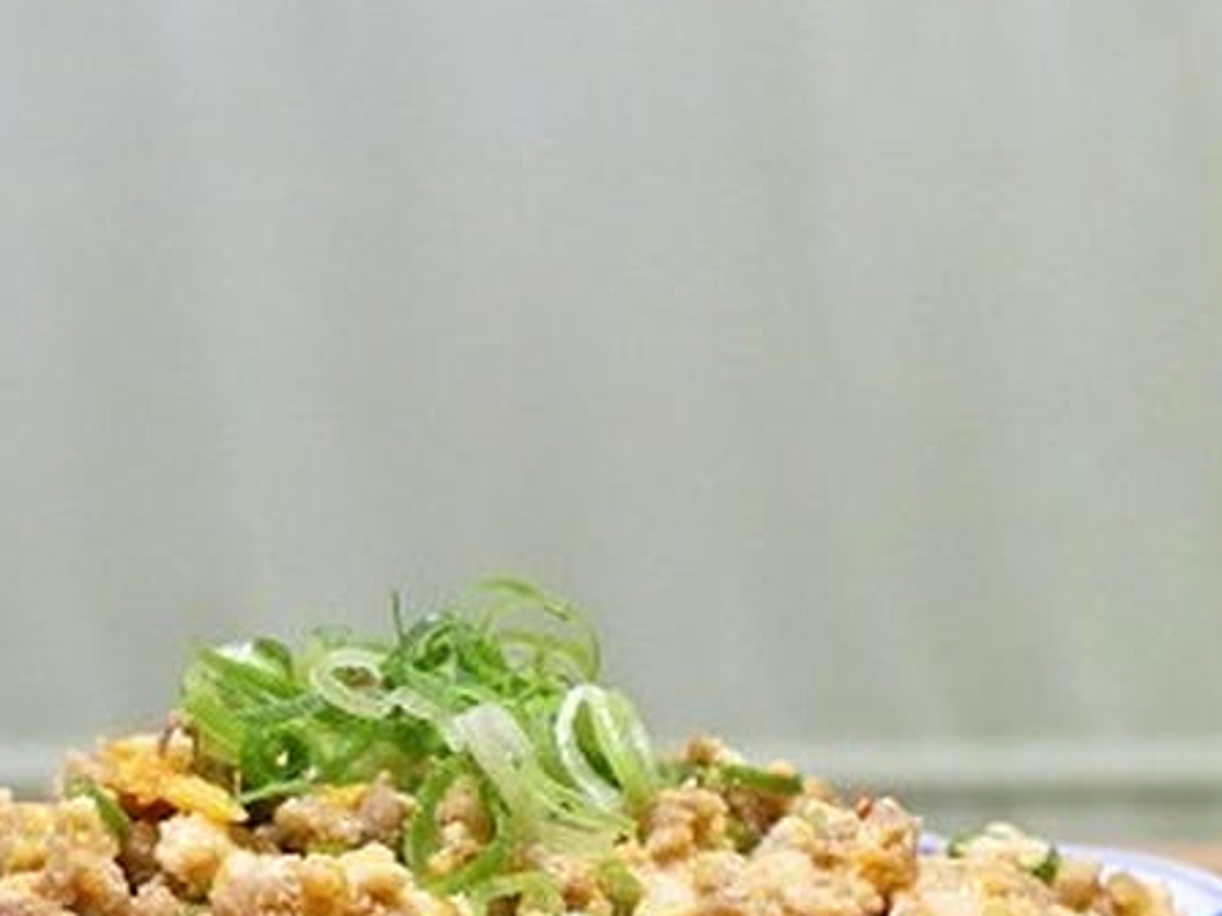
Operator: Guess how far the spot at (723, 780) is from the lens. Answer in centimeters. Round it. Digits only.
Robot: 49
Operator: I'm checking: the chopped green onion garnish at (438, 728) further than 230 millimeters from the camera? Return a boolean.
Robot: true
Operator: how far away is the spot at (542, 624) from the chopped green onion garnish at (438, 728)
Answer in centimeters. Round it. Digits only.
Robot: 4
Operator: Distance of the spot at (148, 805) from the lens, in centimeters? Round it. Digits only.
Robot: 47
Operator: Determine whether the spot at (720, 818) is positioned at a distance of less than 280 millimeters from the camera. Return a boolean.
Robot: false
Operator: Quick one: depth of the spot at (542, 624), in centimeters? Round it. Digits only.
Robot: 51
